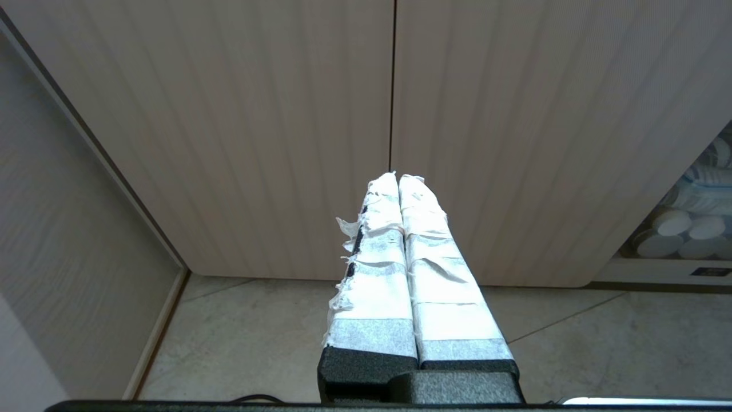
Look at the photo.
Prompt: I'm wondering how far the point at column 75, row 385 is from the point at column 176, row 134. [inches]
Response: roughly 16.7 in

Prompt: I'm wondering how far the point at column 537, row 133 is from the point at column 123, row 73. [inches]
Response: roughly 20.4 in

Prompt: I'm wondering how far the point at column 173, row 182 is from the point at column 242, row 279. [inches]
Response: roughly 13.6 in

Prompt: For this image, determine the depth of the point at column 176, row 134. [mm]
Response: The depth is 517 mm.

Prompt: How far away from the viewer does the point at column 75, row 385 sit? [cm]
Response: 57.7 cm.

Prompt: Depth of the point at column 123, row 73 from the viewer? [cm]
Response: Somewhere near 44.9 cm.

